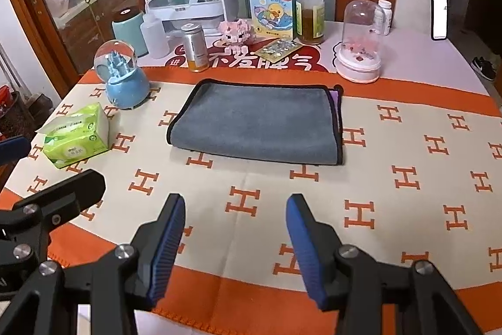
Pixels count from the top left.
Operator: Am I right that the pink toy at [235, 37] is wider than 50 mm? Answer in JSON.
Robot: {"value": true}
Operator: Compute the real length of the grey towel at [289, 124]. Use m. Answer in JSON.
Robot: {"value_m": 0.304}
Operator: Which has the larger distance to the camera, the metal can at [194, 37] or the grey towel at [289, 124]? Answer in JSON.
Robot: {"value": "metal can"}
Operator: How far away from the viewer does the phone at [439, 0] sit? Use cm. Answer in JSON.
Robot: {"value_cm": 57.1}
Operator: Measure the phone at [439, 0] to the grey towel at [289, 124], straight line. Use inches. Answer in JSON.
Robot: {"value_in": 26.3}
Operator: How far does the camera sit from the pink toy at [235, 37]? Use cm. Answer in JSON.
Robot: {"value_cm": 64.1}
